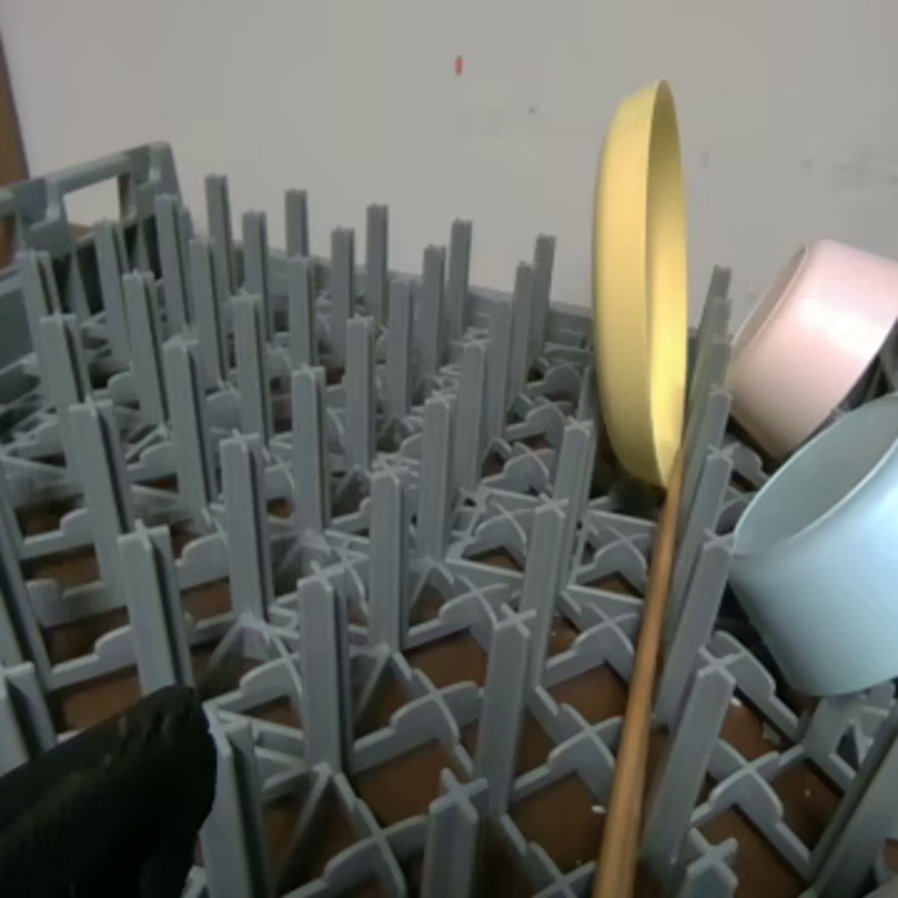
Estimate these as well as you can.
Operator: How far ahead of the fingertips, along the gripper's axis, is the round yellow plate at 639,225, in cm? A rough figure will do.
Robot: 23
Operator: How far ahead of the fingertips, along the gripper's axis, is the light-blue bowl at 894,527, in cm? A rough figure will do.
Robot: 14
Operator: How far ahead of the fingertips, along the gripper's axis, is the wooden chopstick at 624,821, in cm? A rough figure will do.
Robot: 9
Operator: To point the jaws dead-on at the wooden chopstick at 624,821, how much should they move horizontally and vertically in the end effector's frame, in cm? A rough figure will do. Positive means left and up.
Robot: (-2, -12)
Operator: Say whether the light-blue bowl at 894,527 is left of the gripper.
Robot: No.
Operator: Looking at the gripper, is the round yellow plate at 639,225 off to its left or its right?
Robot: right
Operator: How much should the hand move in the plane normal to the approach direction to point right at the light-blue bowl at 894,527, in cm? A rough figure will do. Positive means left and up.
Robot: (-10, -5)
